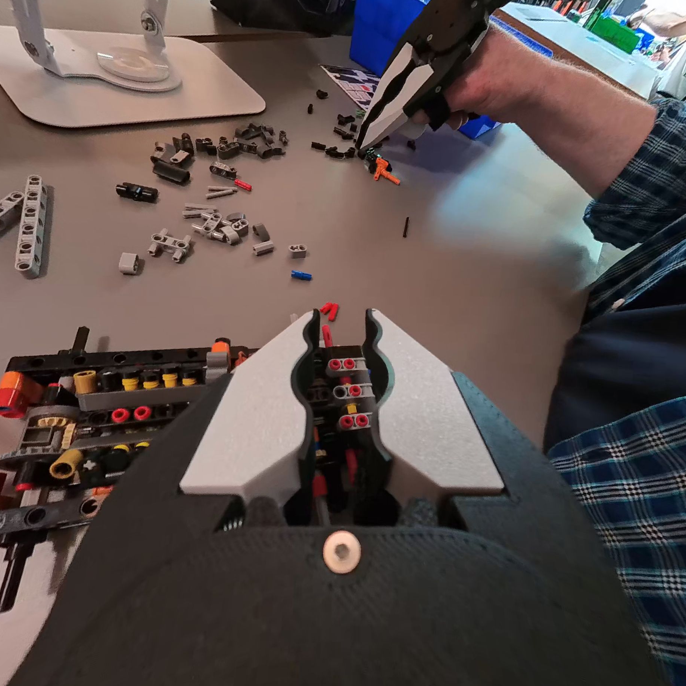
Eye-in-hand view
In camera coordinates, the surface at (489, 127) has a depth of 48.7 centimeters.
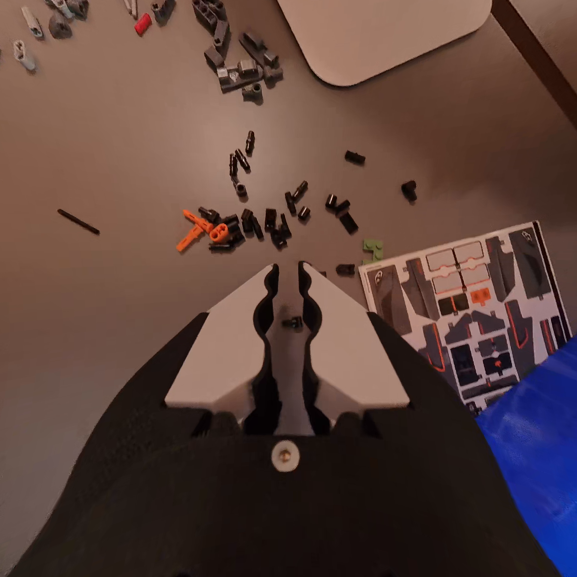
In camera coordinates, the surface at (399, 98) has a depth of 20.1 centimeters.
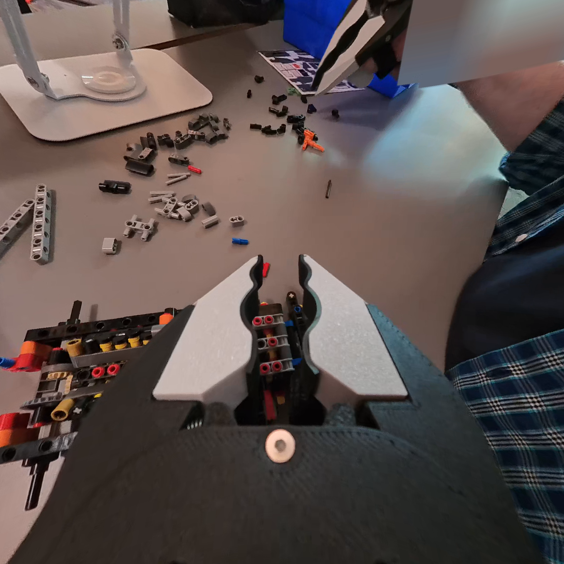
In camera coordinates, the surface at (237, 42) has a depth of 44.9 centimeters.
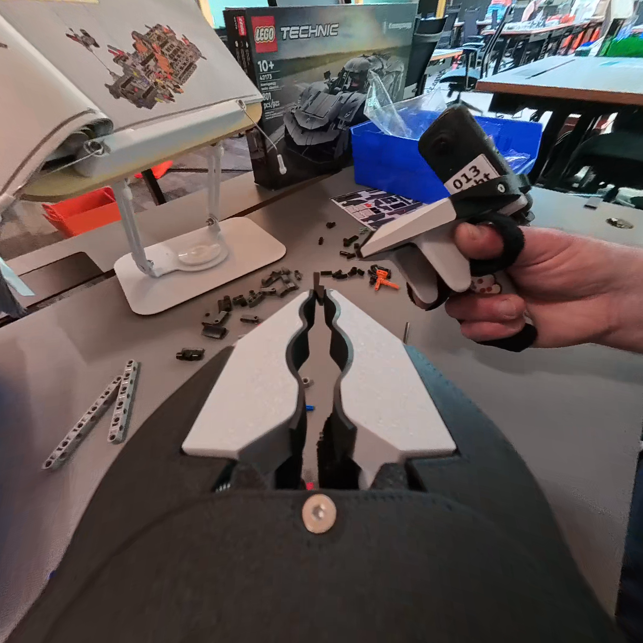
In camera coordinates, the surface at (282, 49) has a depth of 45.4 centimeters.
